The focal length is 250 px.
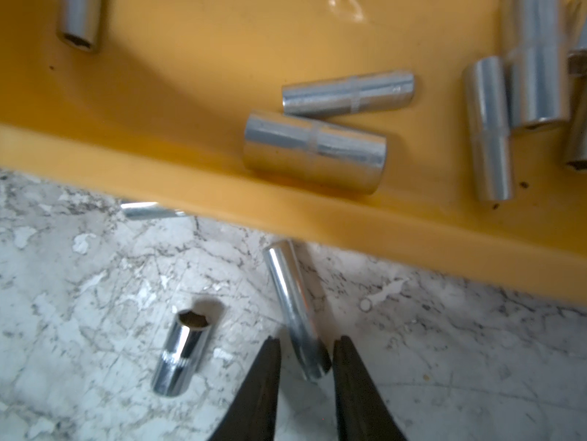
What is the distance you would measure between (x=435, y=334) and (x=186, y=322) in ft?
0.314

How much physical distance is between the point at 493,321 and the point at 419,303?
0.029 metres

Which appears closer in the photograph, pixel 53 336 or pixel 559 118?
pixel 559 118

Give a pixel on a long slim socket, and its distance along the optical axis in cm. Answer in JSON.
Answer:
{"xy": [295, 305], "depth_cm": 9.4}

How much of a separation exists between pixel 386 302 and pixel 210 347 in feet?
0.238

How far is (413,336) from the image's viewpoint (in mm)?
96

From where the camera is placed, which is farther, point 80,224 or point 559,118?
point 80,224

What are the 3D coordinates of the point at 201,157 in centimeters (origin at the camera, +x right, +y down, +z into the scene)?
(-3.6, -2.4, 10.0)

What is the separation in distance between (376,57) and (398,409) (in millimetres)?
130

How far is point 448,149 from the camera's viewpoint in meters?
0.092

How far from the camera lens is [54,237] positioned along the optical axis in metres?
0.110

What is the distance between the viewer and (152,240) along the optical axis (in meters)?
0.106

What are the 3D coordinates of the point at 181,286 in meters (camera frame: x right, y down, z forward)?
(-0.045, 0.025, 0.104)

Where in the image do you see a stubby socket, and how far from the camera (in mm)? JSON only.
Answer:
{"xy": [183, 351], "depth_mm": 95}

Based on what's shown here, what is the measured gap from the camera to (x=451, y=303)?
94 mm

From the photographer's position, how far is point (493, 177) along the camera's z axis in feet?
0.270

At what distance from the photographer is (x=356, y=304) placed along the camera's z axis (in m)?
0.098

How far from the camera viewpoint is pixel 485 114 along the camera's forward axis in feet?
0.271
